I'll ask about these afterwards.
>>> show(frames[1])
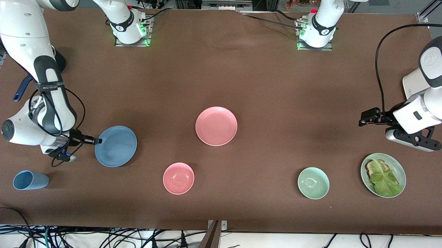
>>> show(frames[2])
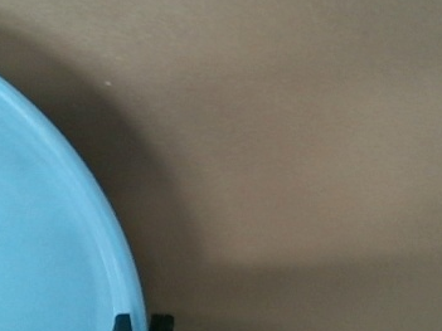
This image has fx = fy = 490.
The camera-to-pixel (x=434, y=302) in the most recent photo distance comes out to 14.3 cm.
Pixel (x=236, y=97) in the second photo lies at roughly 13.5 cm from the camera.
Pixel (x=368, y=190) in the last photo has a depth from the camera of 13.6 cm.
